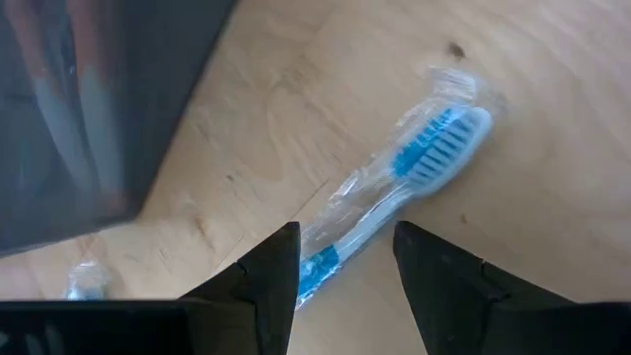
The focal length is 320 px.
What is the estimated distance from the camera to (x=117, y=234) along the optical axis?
17.4cm

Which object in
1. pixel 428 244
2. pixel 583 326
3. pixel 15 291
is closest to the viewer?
pixel 583 326

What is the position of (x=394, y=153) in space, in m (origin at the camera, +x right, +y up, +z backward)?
(0.024, 0.008, -0.100)

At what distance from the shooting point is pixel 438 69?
0.095 meters

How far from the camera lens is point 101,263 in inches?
7.15

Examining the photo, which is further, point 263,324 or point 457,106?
point 457,106

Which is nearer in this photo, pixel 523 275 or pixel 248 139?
pixel 523 275

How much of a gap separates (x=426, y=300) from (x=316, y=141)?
0.202ft

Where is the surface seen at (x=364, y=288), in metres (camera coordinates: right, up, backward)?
(0.016, -0.037, -0.107)

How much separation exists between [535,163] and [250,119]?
9.7 centimetres

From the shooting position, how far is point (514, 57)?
0.282 ft

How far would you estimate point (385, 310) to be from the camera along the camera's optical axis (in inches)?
4.11

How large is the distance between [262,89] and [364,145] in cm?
4.8

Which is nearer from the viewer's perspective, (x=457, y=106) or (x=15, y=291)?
(x=457, y=106)

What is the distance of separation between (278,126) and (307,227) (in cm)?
3.9

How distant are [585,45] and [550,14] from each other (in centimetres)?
1.2

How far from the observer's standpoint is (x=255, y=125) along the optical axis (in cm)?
12.7

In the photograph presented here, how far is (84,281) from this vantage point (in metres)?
0.187

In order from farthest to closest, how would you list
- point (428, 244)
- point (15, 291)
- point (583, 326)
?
point (15, 291), point (428, 244), point (583, 326)

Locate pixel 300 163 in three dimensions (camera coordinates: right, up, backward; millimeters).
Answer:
(-5, 5, -117)

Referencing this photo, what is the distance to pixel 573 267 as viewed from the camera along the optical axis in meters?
0.081

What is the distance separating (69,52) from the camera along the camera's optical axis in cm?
11.3
